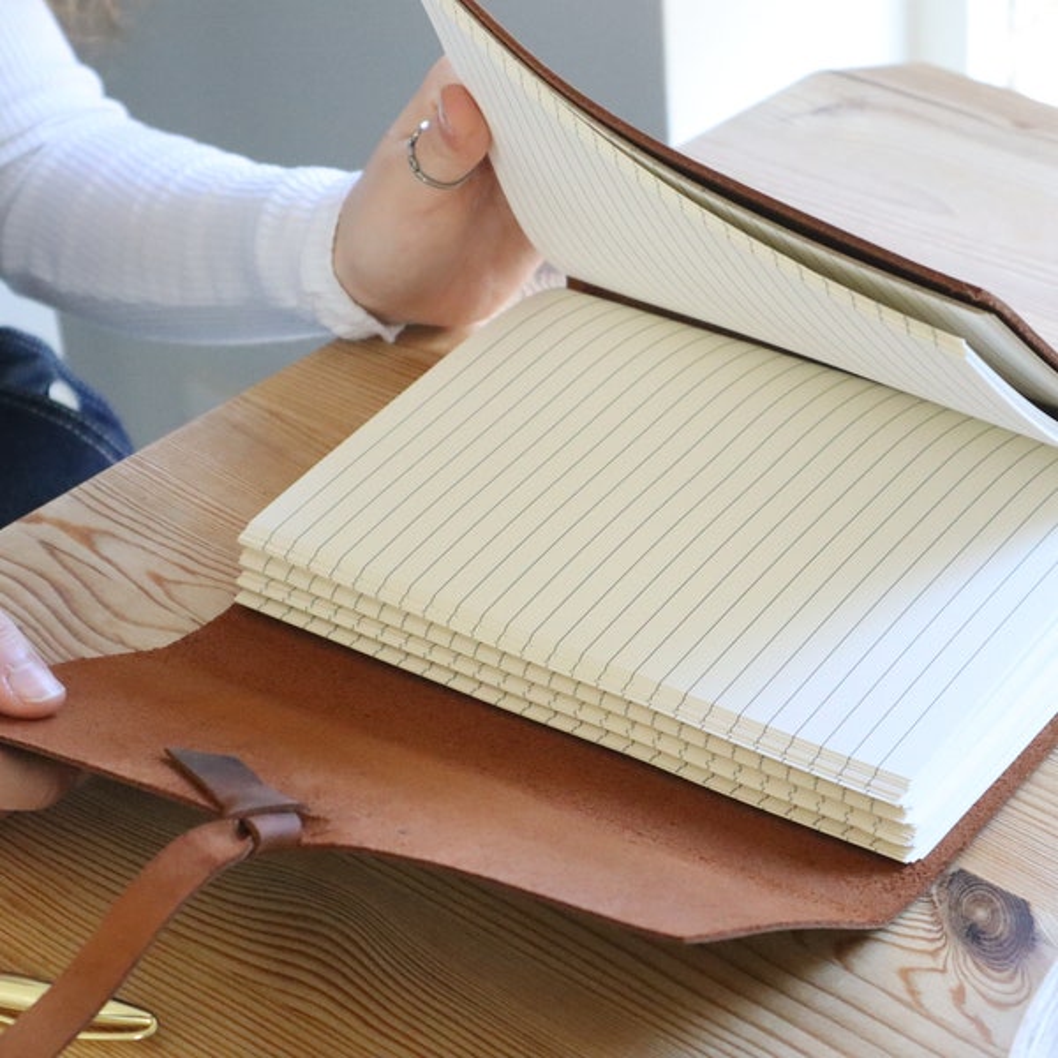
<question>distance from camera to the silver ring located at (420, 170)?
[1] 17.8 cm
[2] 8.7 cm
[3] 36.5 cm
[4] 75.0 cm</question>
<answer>[4]</answer>
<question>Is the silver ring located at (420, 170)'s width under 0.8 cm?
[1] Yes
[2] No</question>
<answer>[2]</answer>
